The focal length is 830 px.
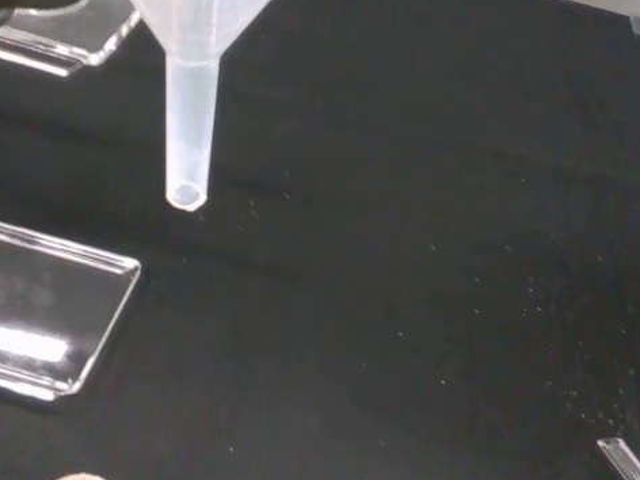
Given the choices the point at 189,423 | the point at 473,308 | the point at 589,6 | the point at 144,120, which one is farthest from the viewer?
the point at 589,6

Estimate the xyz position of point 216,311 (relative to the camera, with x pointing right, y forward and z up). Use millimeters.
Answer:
(-58, 462, -40)

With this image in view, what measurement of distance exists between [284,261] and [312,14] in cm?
32.7

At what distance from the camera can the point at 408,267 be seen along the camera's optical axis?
1.719ft

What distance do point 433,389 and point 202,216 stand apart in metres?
0.176

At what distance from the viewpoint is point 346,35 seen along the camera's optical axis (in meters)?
0.730

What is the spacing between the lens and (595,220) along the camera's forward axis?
23.82 inches

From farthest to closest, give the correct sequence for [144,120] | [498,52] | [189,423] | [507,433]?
1. [498,52]
2. [144,120]
3. [507,433]
4. [189,423]

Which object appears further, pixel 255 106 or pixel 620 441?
pixel 255 106

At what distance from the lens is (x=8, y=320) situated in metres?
0.424

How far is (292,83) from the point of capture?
0.654 metres

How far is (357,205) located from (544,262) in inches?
5.06

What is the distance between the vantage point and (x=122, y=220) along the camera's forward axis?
49.9 centimetres

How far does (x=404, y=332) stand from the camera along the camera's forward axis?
0.482 metres

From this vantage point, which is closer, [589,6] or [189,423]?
[189,423]

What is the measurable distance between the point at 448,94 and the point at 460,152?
0.265 feet

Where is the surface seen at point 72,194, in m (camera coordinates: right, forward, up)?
(-0.153, 0.505, 0.028)

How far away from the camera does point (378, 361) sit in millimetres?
462

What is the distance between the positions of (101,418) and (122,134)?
228 millimetres

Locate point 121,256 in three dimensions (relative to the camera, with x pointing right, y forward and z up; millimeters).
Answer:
(-114, 473, -10)

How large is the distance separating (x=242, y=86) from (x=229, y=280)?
0.690 feet

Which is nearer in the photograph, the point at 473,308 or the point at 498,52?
the point at 473,308

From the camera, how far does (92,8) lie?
0.305m
